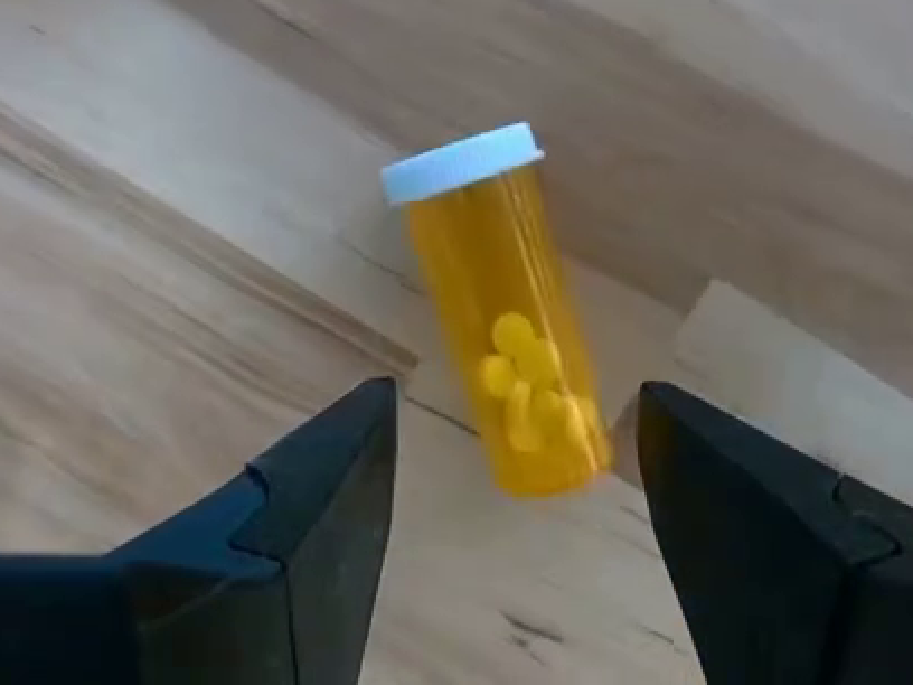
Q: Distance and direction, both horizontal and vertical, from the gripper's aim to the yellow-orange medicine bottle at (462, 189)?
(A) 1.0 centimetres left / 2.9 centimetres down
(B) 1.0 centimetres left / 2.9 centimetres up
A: B
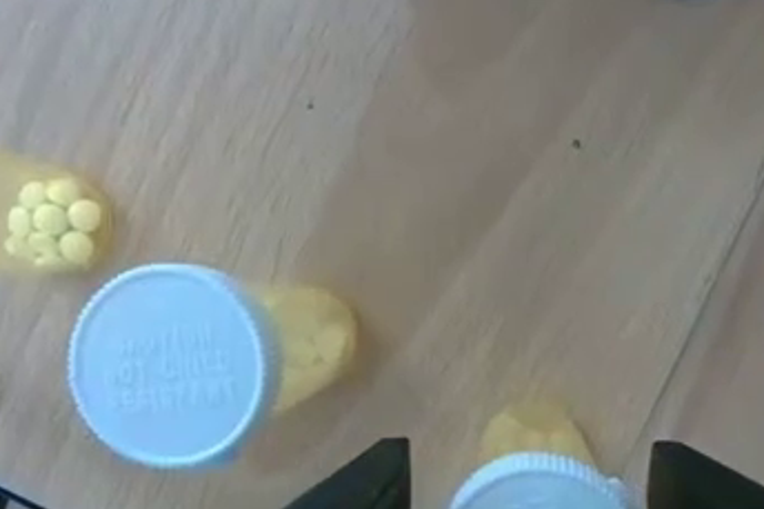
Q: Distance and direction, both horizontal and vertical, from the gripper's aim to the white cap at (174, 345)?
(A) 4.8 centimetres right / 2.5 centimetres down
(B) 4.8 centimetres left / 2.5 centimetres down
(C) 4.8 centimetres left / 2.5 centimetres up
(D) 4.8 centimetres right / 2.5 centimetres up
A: C
